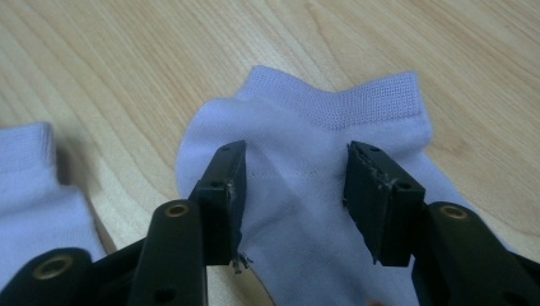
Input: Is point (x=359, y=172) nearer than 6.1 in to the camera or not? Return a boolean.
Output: True
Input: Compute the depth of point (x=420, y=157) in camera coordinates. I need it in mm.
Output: 105 mm.
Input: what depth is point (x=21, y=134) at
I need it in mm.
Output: 104 mm.
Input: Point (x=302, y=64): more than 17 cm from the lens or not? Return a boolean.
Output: False
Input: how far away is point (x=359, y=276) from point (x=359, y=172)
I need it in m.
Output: 0.033 m.
